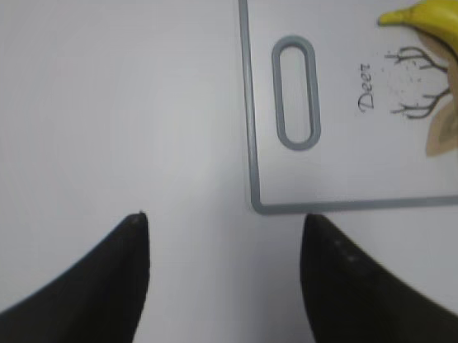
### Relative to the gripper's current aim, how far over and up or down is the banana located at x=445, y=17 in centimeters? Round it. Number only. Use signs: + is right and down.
[19, -5]

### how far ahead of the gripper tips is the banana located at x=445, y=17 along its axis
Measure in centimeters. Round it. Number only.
27

